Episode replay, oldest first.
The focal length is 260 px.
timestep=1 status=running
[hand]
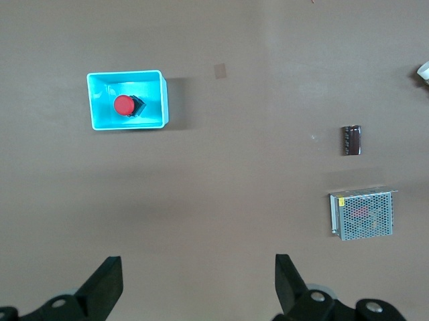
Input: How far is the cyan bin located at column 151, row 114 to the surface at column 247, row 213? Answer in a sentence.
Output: Taking depth into account, the cyan bin located at column 151, row 114 and the surface at column 247, row 213 are 0.31 meters apart.
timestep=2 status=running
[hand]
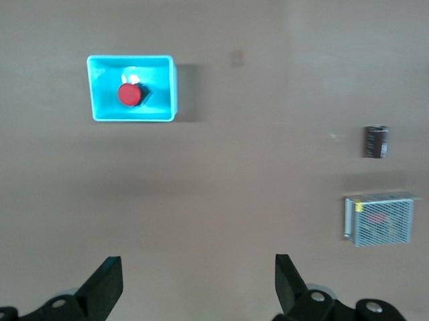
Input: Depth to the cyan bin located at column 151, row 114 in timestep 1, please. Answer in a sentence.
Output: The distance from the camera to the cyan bin located at column 151, row 114 in timestep 1 comes out to 0.57 meters.
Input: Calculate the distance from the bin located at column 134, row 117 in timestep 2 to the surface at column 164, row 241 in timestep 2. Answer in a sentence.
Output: The Euclidean distance from the bin located at column 134, row 117 in timestep 2 to the surface at column 164, row 241 in timestep 2 measures 0.29 meters.
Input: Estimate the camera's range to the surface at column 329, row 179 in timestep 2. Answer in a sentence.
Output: The surface at column 329, row 179 in timestep 2 lies at roughly 0.54 meters from the camera.
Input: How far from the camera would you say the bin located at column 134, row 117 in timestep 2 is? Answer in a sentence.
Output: The camera is separated from the bin located at column 134, row 117 in timestep 2 by 0.48 meters.
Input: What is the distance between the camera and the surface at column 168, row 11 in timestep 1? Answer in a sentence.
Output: From the lens, the surface at column 168, row 11 in timestep 1 is about 0.53 meters away.
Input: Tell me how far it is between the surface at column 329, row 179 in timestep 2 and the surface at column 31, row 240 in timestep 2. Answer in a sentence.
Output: The real-world distance between the surface at column 329, row 179 in timestep 2 and the surface at column 31, row 240 in timestep 2 is approximately 0.69 meters.
